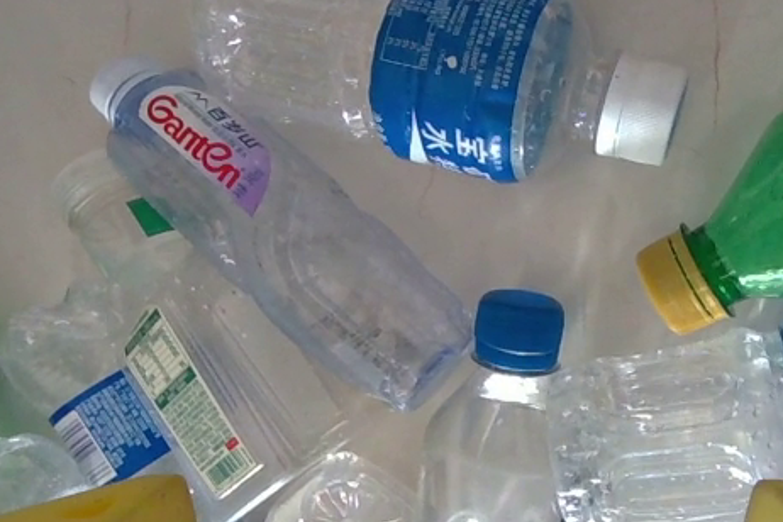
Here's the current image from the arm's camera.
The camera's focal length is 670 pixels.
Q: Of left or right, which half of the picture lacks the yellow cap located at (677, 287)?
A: left
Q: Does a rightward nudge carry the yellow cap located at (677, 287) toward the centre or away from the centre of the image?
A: away from the centre
